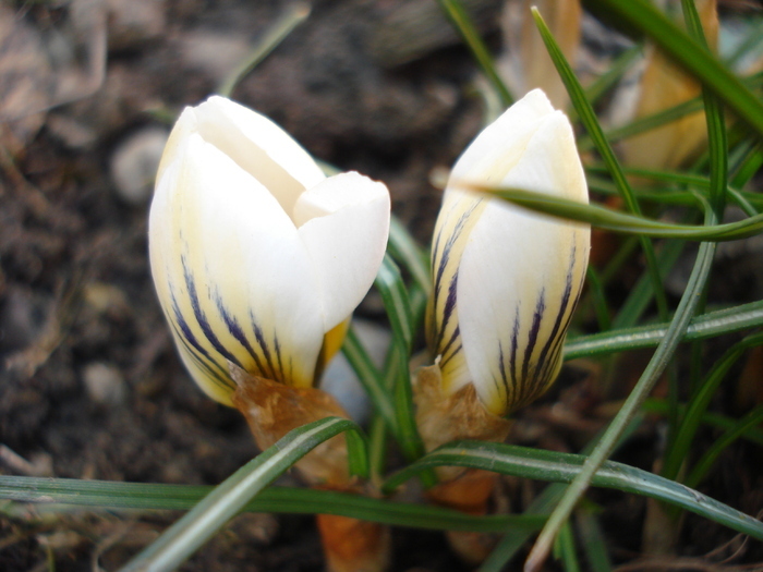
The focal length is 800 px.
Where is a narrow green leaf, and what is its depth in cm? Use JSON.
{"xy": [630, 402], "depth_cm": 7.3}
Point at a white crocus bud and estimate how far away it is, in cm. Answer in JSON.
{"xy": [509, 259], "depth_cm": 7.4}
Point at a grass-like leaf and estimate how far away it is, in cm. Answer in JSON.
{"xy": [603, 151], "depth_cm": 8.6}
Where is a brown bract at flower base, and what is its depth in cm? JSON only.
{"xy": [450, 428], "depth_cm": 8.8}
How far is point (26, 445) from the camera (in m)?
0.116
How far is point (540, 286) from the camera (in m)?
0.074
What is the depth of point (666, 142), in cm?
12.3
